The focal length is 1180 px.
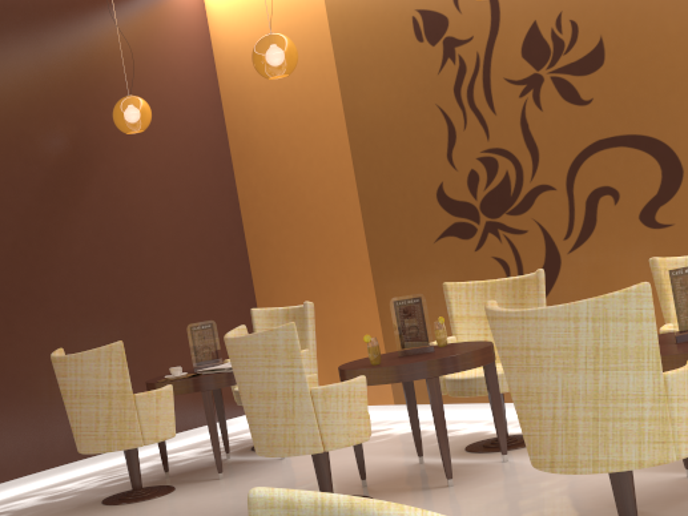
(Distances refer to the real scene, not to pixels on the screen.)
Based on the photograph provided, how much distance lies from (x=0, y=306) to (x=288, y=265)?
246 centimetres

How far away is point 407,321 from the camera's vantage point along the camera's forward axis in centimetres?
670

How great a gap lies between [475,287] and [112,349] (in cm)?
233

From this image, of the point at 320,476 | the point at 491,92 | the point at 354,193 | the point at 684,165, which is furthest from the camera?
the point at 354,193

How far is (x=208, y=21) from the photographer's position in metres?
10.2

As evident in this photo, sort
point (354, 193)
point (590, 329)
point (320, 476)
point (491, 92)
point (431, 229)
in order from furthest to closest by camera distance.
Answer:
point (354, 193) → point (431, 229) → point (491, 92) → point (320, 476) → point (590, 329)

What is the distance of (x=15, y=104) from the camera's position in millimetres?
8845

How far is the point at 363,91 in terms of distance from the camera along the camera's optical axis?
8911mm

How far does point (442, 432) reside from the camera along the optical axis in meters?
6.25

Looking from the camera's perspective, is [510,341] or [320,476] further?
[320,476]

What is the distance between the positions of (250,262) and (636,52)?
4181 millimetres

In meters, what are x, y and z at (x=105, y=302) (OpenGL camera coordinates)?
(-1.88, -0.35, -9.22)

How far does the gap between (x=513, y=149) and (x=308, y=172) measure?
212cm

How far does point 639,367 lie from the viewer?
4320mm

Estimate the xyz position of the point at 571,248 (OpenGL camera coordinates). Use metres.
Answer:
(1.45, 0.06, -7.68)

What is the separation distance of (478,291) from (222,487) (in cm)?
203

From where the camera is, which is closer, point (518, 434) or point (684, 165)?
point (684, 165)

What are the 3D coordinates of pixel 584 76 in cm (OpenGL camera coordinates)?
(148, 112, -744)

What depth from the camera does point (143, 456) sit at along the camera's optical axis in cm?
923

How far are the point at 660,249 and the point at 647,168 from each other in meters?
0.49

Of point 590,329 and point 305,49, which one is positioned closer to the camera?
point 590,329

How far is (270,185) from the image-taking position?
32.4 ft

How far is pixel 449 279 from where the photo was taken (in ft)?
27.9
